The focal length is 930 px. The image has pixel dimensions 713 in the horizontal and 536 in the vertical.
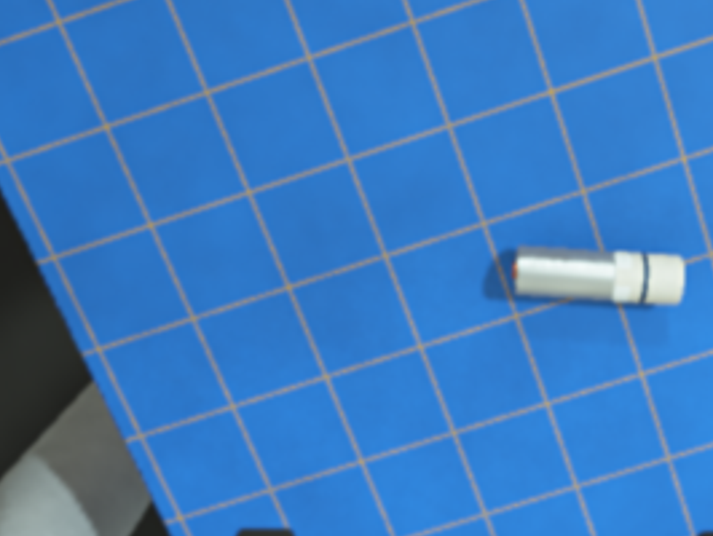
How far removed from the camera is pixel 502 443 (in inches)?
16.97

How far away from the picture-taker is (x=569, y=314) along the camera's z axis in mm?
407

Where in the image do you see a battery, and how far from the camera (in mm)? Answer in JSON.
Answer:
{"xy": [599, 274], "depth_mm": 378}

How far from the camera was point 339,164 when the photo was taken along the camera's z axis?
399mm

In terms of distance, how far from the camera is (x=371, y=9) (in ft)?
1.235

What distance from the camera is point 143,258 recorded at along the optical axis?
1.392ft

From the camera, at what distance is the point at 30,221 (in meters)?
0.426
